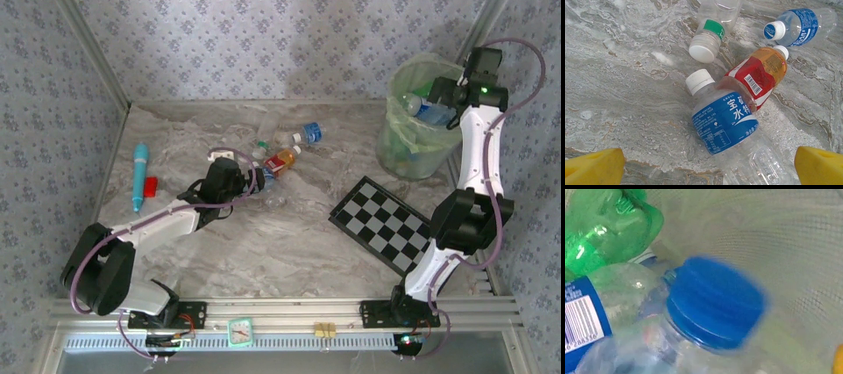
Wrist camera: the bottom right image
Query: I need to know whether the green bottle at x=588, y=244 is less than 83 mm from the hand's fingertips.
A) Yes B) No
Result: B) No
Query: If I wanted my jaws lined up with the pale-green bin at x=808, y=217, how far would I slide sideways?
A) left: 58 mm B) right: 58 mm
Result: B) right: 58 mm
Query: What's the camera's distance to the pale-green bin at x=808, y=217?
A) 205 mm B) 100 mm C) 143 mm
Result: C) 143 mm
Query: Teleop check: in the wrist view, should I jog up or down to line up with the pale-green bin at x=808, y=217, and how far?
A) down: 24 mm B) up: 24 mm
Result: B) up: 24 mm
